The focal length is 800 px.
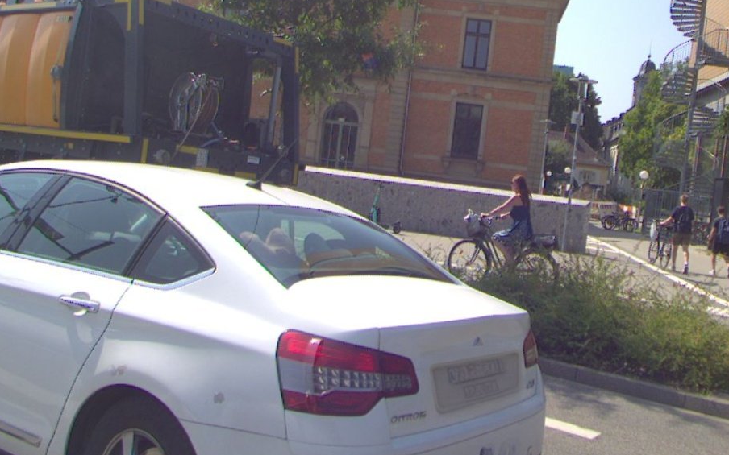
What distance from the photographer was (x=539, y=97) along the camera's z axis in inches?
1500

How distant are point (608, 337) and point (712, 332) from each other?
38.0 inches

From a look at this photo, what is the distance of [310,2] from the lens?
9987 mm

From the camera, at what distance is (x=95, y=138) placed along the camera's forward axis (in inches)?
305

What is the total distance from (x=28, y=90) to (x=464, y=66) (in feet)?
122

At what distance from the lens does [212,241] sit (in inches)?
121

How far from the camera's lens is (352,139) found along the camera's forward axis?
45.1 meters

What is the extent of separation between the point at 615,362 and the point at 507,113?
3183cm

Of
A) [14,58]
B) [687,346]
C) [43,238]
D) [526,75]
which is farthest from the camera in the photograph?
[526,75]

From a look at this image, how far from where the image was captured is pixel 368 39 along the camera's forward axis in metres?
9.30

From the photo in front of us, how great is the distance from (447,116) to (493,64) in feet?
11.0

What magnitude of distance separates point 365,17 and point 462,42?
29.0 metres

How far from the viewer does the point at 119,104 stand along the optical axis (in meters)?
8.50

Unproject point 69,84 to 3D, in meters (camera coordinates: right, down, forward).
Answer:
(-2.90, -1.37, 8.08)

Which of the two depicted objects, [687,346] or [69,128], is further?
[69,128]

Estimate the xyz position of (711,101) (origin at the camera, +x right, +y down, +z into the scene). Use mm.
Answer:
(17630, -6121, 38911)

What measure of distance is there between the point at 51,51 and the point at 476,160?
31487 mm

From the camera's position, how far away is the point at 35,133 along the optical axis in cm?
839

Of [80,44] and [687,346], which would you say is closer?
[687,346]

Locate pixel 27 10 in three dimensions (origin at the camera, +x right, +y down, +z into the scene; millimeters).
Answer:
(-3582, -2231, 8735)

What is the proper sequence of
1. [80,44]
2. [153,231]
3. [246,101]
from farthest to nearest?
[246,101] → [80,44] → [153,231]

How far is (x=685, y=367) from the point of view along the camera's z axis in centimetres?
715

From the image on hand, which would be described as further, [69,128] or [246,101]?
[246,101]
